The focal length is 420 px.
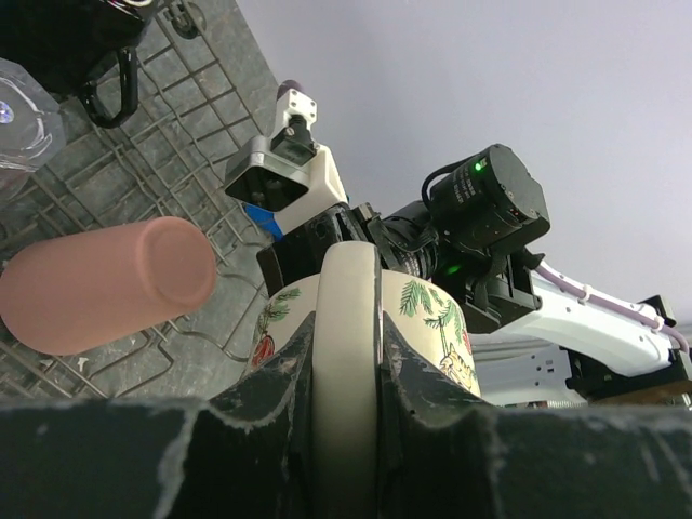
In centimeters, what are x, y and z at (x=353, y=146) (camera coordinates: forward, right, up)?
(76.4, 0.0, 20.3)

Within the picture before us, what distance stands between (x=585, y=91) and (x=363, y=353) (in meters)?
0.68

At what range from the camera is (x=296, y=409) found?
0.07m

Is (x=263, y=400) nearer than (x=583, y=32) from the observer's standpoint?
Yes

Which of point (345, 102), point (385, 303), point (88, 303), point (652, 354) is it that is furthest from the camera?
point (345, 102)

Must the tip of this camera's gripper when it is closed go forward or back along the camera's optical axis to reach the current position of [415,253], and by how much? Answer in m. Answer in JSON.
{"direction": "forward", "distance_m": 0.134}

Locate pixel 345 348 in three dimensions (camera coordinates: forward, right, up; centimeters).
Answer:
(9.8, -0.2, -2.1)

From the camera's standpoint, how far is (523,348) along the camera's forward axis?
0.54 meters

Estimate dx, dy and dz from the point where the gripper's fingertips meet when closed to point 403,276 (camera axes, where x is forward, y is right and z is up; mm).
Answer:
(11, 22, 13)

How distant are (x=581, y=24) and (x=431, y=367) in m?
0.66

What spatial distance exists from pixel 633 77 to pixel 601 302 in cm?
41.0

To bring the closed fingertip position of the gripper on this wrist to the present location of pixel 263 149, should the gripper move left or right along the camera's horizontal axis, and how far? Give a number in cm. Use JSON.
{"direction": "left", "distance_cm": 4.9}

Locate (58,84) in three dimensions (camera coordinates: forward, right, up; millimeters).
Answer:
(320, -226, 134)

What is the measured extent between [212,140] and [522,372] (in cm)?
47.7

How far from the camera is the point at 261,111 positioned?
0.61 m

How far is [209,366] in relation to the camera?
1.433 ft

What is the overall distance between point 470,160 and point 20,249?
0.33 m

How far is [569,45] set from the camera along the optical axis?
23.07 inches

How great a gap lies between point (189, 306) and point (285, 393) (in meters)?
0.20

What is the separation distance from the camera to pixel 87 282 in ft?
0.81

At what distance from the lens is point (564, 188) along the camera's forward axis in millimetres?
715

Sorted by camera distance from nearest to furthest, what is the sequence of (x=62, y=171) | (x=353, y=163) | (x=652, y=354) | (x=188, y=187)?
(x=62, y=171) → (x=652, y=354) → (x=188, y=187) → (x=353, y=163)

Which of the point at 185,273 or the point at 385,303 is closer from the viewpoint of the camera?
the point at 385,303

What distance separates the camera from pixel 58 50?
29.6cm

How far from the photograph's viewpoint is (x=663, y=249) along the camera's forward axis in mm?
734

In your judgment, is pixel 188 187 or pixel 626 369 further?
pixel 188 187

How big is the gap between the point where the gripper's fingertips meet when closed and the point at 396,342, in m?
0.04
